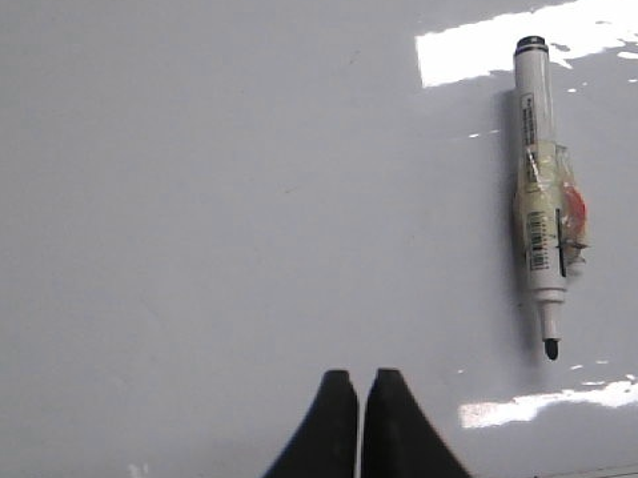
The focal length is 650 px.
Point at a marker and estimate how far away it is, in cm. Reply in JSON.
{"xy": [540, 207], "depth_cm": 26.1}
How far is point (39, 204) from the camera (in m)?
0.30
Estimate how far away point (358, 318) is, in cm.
27.6
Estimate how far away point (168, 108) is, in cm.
31.3
